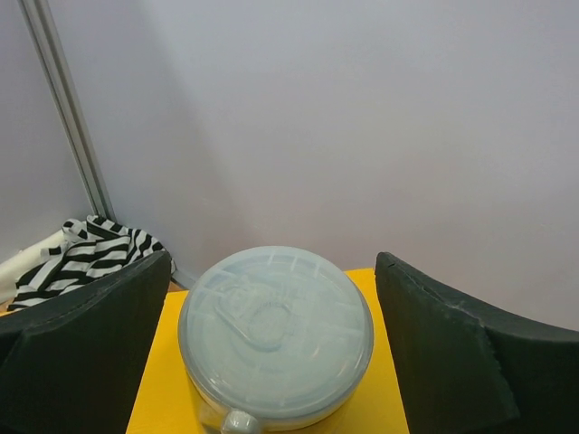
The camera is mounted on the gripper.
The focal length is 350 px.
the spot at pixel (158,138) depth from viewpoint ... 22.3in
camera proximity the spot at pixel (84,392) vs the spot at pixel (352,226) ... the spot at pixel (84,392)
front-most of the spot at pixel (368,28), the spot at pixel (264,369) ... the spot at pixel (264,369)
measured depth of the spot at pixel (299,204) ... 18.1in
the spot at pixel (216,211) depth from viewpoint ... 22.6in
